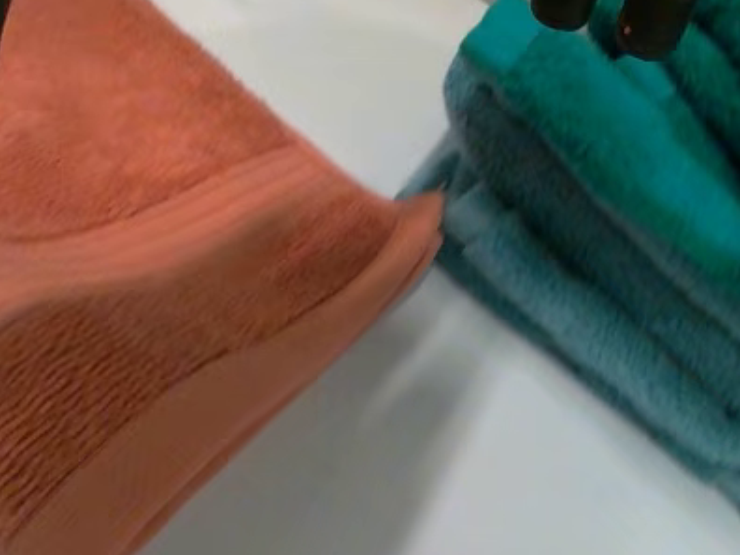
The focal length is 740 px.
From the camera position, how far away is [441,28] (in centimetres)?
52.6

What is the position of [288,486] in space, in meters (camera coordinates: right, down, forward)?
(-0.021, 0.053, 0.190)

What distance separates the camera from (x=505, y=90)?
0.229 m

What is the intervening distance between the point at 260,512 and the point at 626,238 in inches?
5.89

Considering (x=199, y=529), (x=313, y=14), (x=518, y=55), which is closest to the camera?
(x=199, y=529)

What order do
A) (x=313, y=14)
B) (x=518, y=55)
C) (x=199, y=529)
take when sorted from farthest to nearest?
(x=313, y=14), (x=518, y=55), (x=199, y=529)

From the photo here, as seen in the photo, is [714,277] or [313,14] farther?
[313,14]

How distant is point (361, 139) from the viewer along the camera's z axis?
13.17 inches

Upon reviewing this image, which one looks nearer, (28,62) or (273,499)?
(273,499)

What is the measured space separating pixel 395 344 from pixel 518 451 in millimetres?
51

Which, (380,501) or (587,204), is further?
(587,204)

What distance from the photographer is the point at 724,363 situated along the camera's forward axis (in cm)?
24.9

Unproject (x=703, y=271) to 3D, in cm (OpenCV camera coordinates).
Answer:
(10.6, -0.2, 23.8)

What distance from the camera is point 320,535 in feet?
0.606

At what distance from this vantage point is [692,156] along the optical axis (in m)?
0.251

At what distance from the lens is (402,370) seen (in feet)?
0.785

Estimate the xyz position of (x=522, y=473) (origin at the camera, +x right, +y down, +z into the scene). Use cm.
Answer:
(4.7, 6.1, 23.5)

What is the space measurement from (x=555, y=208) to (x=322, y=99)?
13.4 cm

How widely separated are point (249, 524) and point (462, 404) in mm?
89

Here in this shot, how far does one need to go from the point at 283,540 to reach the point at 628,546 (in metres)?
0.120

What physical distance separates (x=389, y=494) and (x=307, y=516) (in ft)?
0.088

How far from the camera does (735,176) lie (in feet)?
0.848

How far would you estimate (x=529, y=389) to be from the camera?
0.265 metres
